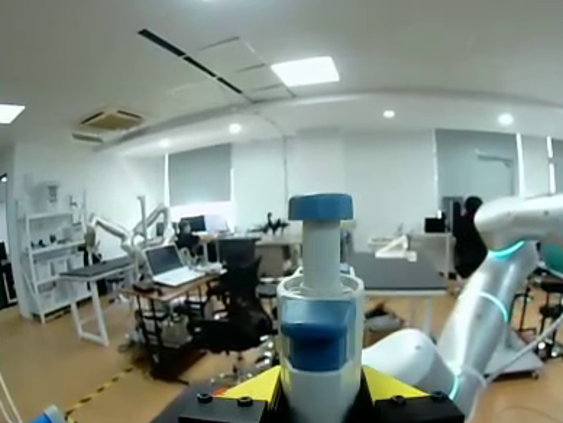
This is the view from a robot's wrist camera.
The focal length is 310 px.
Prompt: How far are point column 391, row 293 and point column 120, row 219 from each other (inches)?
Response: 203

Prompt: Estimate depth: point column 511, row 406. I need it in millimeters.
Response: 1200

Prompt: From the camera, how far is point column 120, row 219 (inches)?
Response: 206

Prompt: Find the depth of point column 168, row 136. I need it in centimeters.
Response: 462

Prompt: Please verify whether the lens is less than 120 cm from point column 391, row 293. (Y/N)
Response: N

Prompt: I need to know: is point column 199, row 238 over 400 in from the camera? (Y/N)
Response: N

